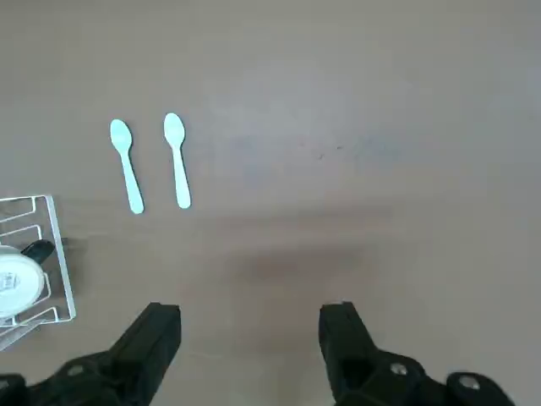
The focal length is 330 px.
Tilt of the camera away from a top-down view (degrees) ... 8 deg
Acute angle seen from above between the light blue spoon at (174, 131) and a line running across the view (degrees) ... 87 deg
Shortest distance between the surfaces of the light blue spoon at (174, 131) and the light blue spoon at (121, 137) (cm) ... 5.5 cm
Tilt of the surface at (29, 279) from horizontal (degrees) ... 30 deg
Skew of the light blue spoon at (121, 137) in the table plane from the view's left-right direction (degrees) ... 84 deg
